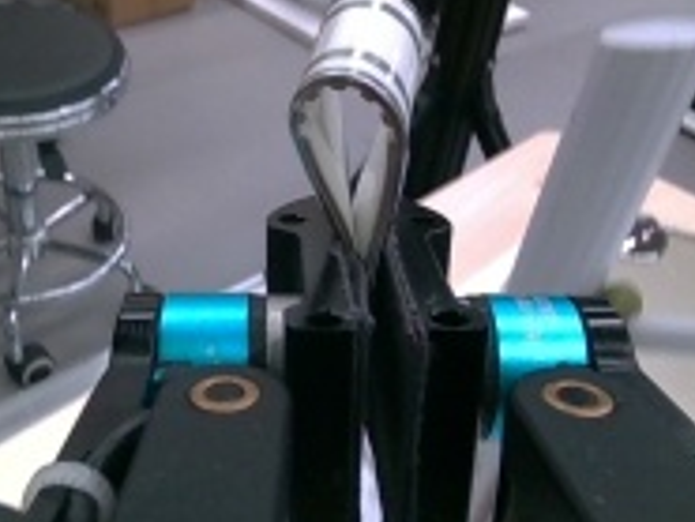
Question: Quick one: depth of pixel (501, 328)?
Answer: 0.086 m

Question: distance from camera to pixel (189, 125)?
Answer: 1.763 m

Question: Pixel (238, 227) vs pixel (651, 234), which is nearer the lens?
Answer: pixel (651, 234)

